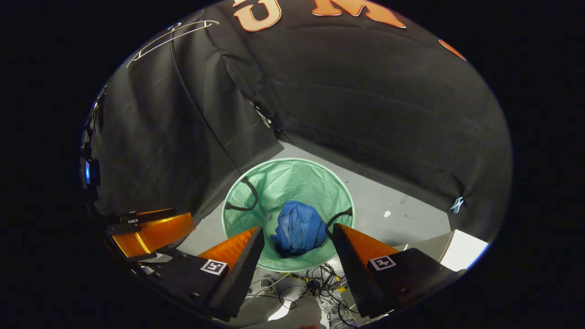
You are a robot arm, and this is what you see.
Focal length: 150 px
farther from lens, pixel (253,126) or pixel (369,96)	pixel (253,126)
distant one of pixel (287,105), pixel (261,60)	pixel (287,105)
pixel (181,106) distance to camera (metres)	0.64
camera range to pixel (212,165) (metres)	1.03
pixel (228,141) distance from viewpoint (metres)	1.02
